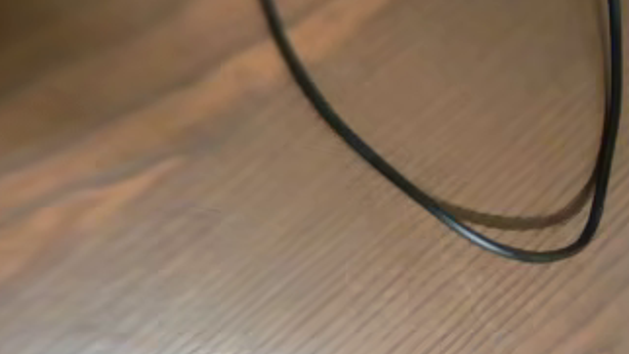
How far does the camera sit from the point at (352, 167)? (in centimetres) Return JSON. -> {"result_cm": 25.5}
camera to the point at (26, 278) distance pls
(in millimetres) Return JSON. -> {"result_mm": 201}
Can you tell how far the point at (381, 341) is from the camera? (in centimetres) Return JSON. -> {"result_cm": 25.6}
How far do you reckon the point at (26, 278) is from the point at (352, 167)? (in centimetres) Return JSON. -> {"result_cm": 12.8}
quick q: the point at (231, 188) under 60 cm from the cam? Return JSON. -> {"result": true}
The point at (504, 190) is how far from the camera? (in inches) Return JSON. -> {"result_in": 11.2}
